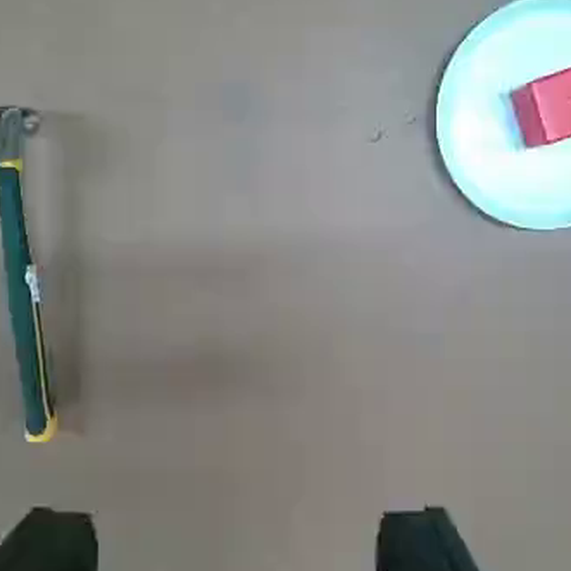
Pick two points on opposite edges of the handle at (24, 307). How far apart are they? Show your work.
True size ~ 23.8 cm
Endpoints: (6, 162), (42, 442)
Size in pixels = sqrt((42 - 6)**2 + (442 - 162)**2) = 282 px
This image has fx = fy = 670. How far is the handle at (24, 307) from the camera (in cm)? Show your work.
Distance = focal length * true size / size in pixels = 670 * 23.8 / 282 = 56.5 cm
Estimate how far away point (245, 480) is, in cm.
61.0
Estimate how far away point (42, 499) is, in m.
0.616
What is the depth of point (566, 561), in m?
0.618
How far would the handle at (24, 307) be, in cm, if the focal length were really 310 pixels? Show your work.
Distance = focal length * true size / size in pixels = 310 * 23.8 / 282 = 26.2 cm
